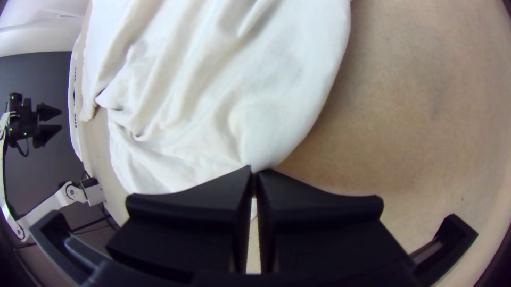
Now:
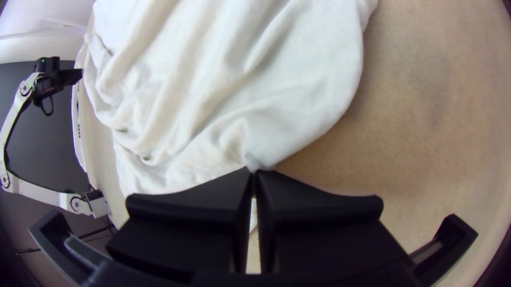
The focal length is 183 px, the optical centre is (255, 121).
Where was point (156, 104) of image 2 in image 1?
[151, 76]
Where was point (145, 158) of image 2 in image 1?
[137, 134]
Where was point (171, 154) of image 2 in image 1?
[163, 127]
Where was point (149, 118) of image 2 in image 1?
[144, 91]
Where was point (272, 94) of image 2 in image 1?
[264, 58]
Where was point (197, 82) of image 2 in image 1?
[191, 51]
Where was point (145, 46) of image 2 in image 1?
[143, 24]
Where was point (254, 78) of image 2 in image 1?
[247, 43]
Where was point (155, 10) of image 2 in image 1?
out of view
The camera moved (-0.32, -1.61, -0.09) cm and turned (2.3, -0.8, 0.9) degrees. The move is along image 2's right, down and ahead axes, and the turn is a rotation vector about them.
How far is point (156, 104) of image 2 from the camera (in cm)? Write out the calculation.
In image 1: (151, 76)
Lens distortion: too large to triangulate
Depth ≈ 12.8 cm
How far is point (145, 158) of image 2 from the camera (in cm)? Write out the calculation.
In image 1: (137, 134)
Lens distortion: too large to triangulate
Depth ≈ 15.3 cm
